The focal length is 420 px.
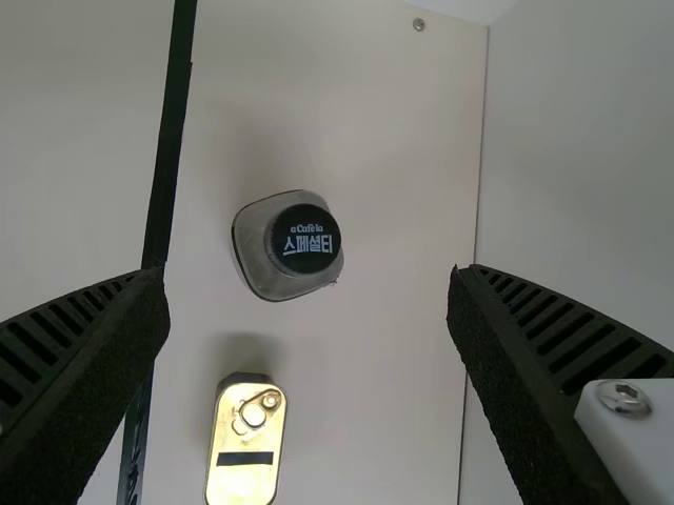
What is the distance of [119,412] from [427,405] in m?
0.372

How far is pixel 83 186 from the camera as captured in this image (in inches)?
13.16

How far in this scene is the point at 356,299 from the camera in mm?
397

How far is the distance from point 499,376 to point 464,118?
41.1 centimetres

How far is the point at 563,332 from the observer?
8.1cm

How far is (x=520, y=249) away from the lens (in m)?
0.377

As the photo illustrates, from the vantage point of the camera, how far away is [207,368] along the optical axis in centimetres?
35.5

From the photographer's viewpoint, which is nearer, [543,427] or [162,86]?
[543,427]

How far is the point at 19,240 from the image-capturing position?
319mm

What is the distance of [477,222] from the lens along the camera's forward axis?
44.2cm

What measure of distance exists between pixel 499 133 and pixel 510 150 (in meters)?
0.029

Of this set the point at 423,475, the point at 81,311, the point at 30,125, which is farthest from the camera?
the point at 423,475

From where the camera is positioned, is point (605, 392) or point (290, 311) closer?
point (605, 392)

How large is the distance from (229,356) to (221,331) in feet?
0.073

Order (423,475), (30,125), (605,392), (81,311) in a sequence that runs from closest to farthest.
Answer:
(605,392) < (81,311) < (30,125) < (423,475)

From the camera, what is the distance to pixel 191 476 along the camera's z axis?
34.6 centimetres

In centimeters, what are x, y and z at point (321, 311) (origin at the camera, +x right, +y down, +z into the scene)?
(-1.5, 5.6, 38.6)

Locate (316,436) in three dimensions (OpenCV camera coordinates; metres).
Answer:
(-0.020, 0.170, 0.379)

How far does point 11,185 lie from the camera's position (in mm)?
320

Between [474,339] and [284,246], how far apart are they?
0.438ft

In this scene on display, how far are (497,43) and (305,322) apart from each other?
1.170 ft

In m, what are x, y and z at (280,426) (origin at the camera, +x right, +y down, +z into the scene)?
(-0.045, 0.138, 0.325)

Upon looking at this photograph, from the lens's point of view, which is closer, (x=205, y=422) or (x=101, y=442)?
(x=101, y=442)
